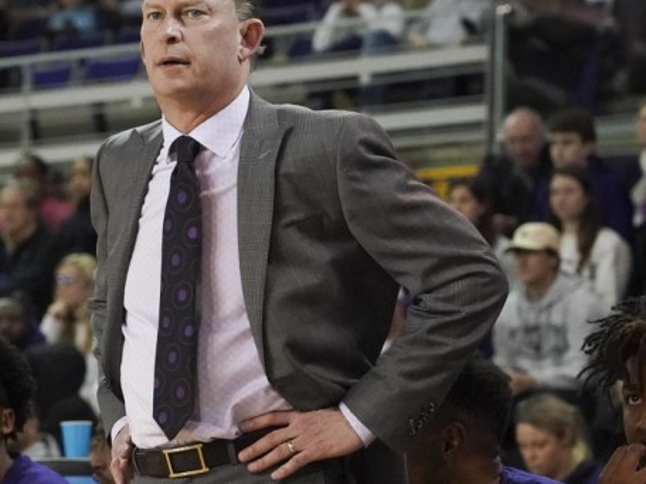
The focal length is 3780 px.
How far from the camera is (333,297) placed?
6.79 meters

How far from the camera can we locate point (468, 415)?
8.48m

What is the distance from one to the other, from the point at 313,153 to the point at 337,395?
0.44m

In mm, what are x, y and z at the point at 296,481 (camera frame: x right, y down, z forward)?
(-46, 424, 6673)

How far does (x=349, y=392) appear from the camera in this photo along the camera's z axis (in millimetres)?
6714

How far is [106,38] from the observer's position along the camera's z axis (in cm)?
2520

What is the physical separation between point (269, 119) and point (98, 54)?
1670 centimetres

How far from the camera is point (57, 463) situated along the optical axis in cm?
1171

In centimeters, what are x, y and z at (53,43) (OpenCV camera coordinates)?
(-185, -137, 2589)

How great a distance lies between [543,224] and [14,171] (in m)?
7.45

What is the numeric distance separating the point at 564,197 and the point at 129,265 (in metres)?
9.61

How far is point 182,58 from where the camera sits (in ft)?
22.3

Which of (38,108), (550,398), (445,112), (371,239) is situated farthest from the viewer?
(38,108)

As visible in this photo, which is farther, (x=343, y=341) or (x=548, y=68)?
(x=548, y=68)

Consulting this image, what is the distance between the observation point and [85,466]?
11.5 metres

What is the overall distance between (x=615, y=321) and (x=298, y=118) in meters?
1.00

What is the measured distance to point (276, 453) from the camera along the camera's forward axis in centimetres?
660

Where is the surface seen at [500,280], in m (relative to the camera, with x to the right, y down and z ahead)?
(0.32, 0.07, 6.73)

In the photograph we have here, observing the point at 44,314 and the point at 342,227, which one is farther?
the point at 44,314

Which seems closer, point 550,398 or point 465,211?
point 550,398

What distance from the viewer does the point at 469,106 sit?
20.3 meters

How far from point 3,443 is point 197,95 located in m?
3.49

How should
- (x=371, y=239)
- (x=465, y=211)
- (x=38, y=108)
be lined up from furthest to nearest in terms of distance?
(x=38, y=108), (x=465, y=211), (x=371, y=239)
